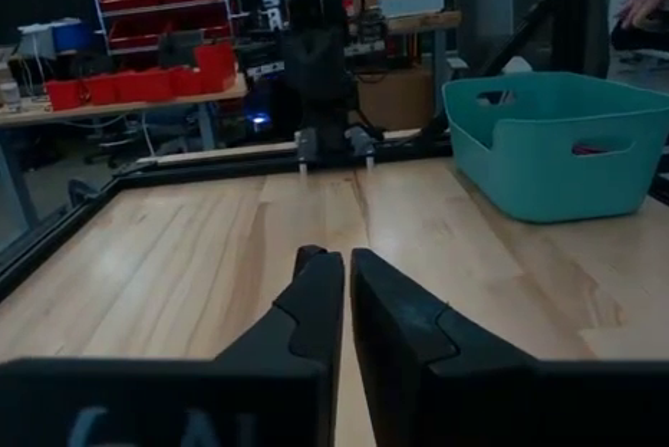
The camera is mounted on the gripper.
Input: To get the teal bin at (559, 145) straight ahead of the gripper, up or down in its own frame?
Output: down
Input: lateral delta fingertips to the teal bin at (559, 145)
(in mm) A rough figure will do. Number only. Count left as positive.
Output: -237
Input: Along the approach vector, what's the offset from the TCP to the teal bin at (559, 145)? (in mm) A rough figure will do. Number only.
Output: 355
